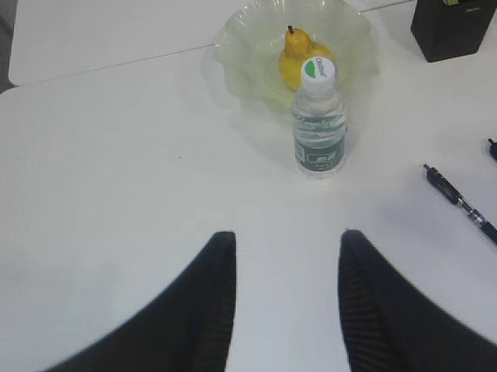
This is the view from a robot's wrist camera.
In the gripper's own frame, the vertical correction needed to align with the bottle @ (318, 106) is 3.6 cm down.
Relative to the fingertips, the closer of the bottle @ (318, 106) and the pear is the bottle.
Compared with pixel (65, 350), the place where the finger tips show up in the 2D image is higher.
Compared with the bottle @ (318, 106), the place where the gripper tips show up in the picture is lower.
